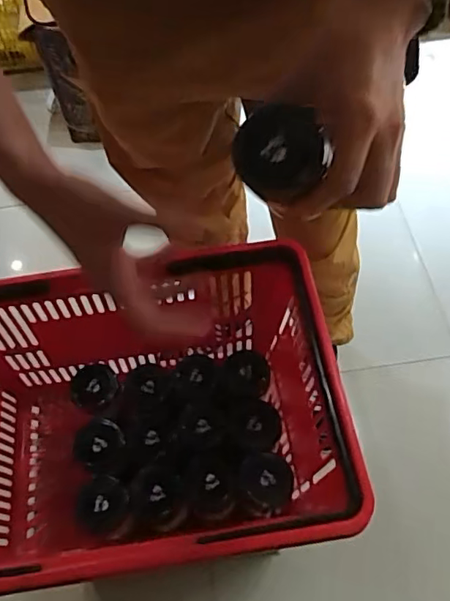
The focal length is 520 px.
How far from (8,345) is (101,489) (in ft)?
0.75

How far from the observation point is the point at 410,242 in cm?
133.6

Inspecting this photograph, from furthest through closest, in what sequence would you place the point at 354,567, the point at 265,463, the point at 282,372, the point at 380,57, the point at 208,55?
the point at 354,567
the point at 282,372
the point at 265,463
the point at 208,55
the point at 380,57

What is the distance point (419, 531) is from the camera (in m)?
1.11

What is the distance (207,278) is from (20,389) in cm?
35.5

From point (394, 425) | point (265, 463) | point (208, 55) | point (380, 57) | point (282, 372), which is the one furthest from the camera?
point (394, 425)

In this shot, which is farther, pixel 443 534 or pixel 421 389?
pixel 421 389

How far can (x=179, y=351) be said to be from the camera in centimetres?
78.0

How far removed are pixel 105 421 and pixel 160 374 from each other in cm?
9.4

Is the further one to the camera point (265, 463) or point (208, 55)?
point (265, 463)

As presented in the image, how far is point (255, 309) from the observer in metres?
0.70

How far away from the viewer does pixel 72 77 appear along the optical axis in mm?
1354

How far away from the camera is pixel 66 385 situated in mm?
832

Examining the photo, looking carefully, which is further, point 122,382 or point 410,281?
point 410,281

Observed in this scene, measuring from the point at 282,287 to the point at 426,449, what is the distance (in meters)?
0.71

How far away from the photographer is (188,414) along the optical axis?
2.241 feet

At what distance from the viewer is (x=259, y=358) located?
0.73 m

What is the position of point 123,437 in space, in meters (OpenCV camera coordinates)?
(-0.132, 0.175, 0.679)

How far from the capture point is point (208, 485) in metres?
0.65

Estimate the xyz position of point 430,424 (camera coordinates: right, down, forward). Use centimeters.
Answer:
(45.6, 27.2, 119.2)

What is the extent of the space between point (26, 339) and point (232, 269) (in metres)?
0.30

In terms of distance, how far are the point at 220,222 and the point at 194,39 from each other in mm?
384

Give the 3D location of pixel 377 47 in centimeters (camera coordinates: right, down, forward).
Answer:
(10.2, -17.0, 34.4)
